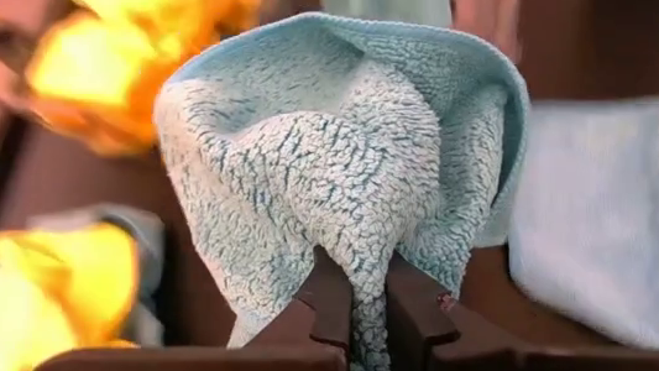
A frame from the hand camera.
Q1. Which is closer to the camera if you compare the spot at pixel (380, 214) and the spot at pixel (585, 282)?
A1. the spot at pixel (380, 214)

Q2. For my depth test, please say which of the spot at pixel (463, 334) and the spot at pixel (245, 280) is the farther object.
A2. the spot at pixel (245, 280)

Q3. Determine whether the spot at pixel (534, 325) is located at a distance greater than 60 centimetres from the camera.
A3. no

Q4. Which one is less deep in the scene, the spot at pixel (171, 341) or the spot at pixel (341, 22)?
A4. the spot at pixel (341, 22)

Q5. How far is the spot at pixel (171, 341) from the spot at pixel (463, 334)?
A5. approx. 27.8 centimetres

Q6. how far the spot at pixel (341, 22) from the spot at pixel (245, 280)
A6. approx. 8.8 centimetres

